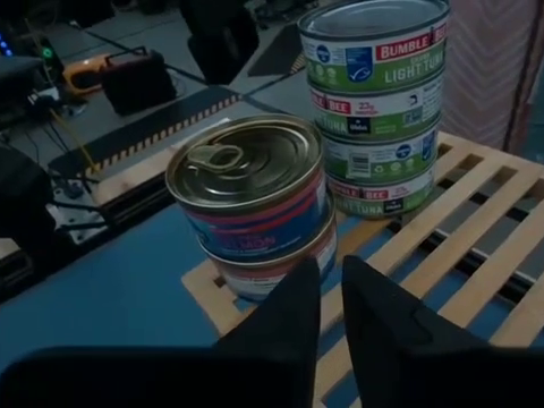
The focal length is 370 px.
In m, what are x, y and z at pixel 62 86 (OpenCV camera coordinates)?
(-1.894, -1.066, 3.438)

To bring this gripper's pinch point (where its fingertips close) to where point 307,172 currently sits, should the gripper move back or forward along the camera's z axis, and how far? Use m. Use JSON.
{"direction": "forward", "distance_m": 0.072}

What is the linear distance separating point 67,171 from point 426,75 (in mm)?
2757

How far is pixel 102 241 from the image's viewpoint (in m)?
0.574

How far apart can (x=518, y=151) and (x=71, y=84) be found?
3524 millimetres

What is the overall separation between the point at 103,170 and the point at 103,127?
0.713 metres

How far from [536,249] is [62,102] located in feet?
12.323

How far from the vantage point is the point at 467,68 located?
4.681ft

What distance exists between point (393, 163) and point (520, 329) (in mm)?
111

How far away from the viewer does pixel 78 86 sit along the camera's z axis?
341.7 cm

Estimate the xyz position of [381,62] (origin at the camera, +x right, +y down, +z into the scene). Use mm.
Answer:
(55, -71, 181)

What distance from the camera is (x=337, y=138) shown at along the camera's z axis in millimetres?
218

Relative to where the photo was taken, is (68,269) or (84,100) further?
(84,100)

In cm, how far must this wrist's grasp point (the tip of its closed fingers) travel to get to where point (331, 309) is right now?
11.7

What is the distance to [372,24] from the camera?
20.1cm

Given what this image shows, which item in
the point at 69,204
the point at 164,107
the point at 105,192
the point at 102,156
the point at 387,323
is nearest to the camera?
the point at 387,323

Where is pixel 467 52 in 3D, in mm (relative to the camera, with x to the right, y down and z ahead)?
(767, -594, 1391)

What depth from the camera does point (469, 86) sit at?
146.9cm

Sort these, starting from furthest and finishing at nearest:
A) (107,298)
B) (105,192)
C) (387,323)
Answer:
(105,192) > (107,298) > (387,323)

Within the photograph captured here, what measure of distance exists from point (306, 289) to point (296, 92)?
2869mm

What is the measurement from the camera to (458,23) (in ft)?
4.379

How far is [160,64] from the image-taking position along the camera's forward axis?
297.9 centimetres

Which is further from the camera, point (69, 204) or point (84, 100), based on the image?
point (84, 100)

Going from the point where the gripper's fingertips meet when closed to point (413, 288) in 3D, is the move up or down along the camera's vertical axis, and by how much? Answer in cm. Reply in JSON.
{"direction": "down", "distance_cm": 3.1}

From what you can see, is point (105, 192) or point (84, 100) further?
point (84, 100)

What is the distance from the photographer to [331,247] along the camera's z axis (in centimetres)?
21.7

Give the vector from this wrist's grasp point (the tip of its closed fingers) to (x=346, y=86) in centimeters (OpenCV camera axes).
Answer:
(2.3, -8.1, 8.5)
